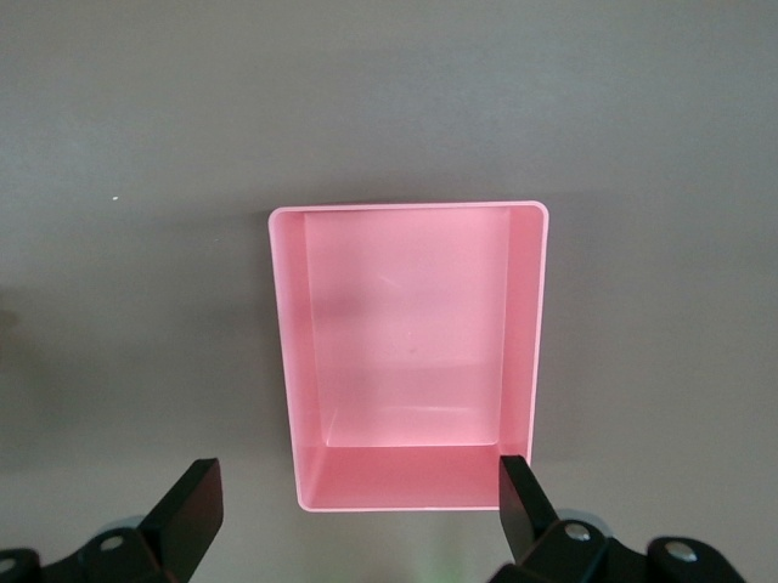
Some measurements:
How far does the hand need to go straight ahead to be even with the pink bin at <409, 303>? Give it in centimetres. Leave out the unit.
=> 36.8
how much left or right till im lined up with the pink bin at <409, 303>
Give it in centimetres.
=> 3.3 right
